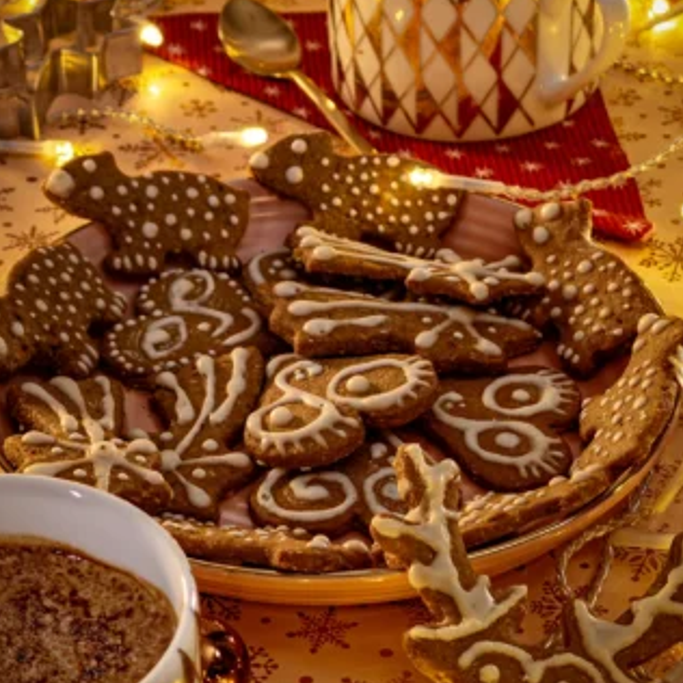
[request] Which is the far one, the cookie with eye icing at pixel (333,405) or the red fabric runner?
1: the red fabric runner
2: the cookie with eye icing
[reply] 1
[request] Which is closest to the camera between point (668,109) and the reflective metallic ornament at pixel (223,662)?
1: point (668,109)
2: the reflective metallic ornament at pixel (223,662)
[reply] 2
[request] Report the point-to-point distance between the cookie with eye icing at pixel (333,405) and the red fabric runner at pixel (480,161).
1: 101 mm
2: 177 mm
[reply] 2
[request] Tell me the distance between the camera and the gingerbread cookie at pixel (396,329).
1: 447 mm
2: 673 mm
[reply] 2
[request] Please estimate how far the gingerbread cookie at pixel (396,329) lies from the reflective metallic ornament at pixel (223,662).
1: 74 mm
2: 123 mm
[reply] 2
